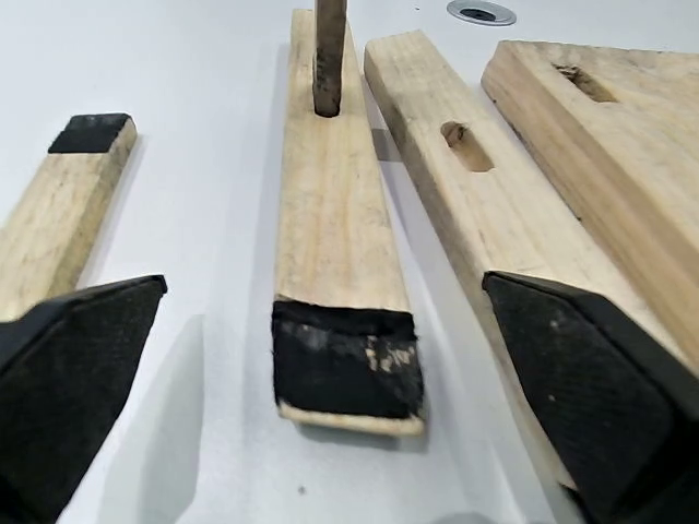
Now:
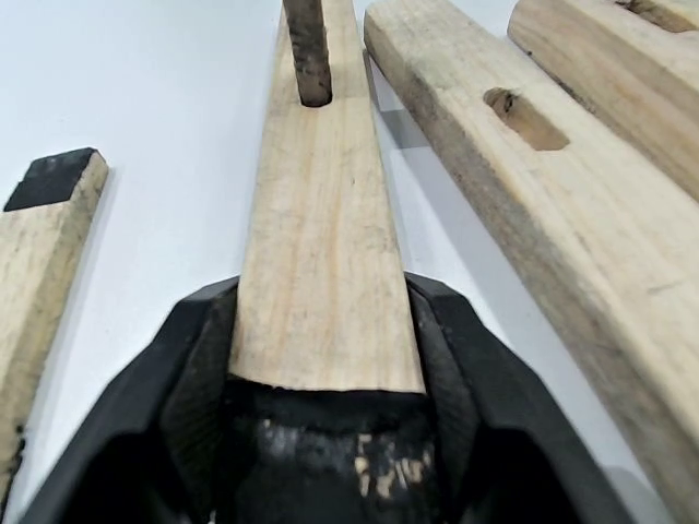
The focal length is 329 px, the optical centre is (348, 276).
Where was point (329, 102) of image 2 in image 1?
[337, 114]
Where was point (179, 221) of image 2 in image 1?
[199, 191]
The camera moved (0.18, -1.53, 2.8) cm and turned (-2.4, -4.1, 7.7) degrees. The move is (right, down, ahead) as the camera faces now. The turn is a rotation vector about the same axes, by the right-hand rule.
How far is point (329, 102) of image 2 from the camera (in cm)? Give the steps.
Match in image 1: (337, 114)
Lens distortion: small
Corrected for the turn = (337, 114) rotated by (2.4, 4.1, -7.7) degrees = (338, 98)
Shift in x = 338 − 329 = 9 px, too small to triangulate
Depth by eye ≈ 12.7 cm
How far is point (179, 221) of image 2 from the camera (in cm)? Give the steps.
Match in image 1: (199, 191)
Lens distortion: small
Corrected for the turn = (199, 191) rotated by (2.4, 4.1, -7.7) degrees = (214, 198)
Shift in x = 214 − 179 = 35 px
Pixels from centre = 214 − 348 = -134 px
Depth = (focal length × move right − pixels from centre × move ahead) / shift = (329 × 0.18 − (-134) × 2.8) / 35 = (59.22 − (-375.2)) / 35 = 434.42 / 35 = 12.4 cm
